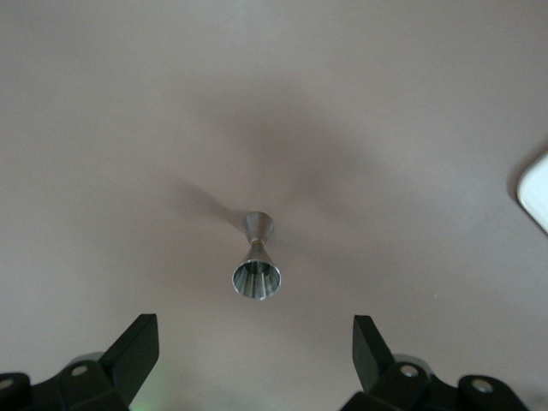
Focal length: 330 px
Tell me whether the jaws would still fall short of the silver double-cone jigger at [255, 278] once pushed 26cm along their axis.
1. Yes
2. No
2
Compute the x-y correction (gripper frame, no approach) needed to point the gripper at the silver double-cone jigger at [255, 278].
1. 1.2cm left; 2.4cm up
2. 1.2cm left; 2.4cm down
2
